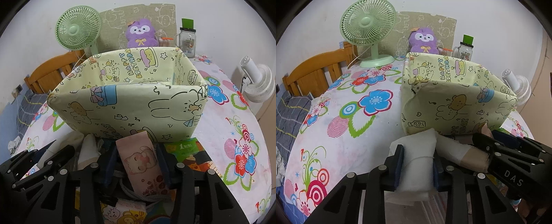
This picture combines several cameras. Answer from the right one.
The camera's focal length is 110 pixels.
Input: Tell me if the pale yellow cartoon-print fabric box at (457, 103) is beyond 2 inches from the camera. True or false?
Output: True.
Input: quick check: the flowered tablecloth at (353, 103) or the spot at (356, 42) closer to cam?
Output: The flowered tablecloth at (353, 103) is in front.
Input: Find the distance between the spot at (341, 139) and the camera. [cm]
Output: It's roughly 15.6 centimeters from the lens.
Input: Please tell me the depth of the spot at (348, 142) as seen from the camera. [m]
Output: It's 0.155 meters away.
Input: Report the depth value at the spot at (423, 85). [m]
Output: Close to 0.097 meters.
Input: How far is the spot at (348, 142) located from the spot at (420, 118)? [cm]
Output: approx 13.1 centimeters
